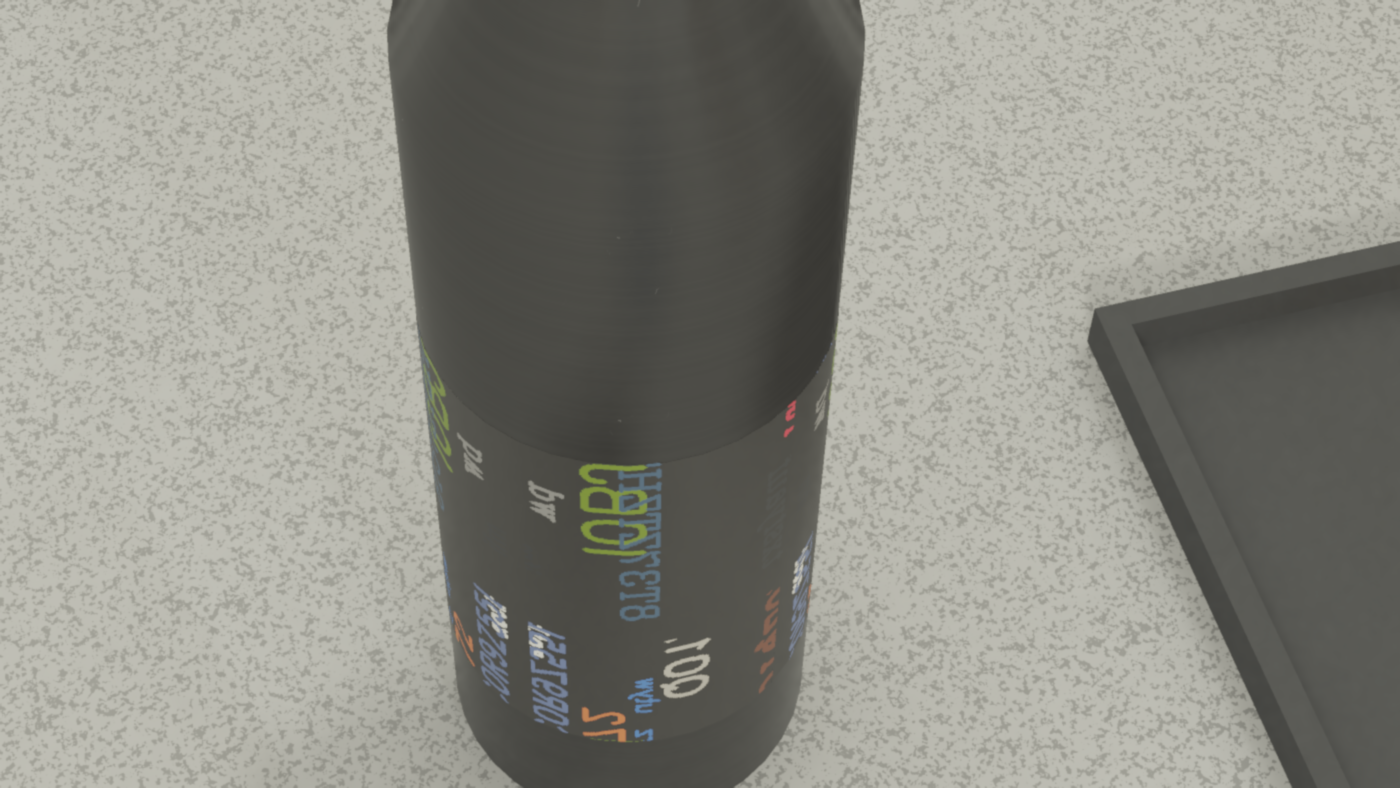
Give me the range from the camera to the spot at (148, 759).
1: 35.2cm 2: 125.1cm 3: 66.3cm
3

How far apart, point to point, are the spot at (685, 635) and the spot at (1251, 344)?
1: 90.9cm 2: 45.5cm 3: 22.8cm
3

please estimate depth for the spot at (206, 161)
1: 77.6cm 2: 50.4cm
1

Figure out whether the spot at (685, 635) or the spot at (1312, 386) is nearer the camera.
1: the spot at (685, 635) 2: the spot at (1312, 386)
1

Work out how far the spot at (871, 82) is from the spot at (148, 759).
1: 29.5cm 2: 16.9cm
1

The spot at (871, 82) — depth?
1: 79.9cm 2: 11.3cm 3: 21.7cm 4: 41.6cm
1

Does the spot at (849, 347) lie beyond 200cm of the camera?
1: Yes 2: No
2

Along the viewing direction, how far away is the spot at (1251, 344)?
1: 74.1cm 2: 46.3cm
1

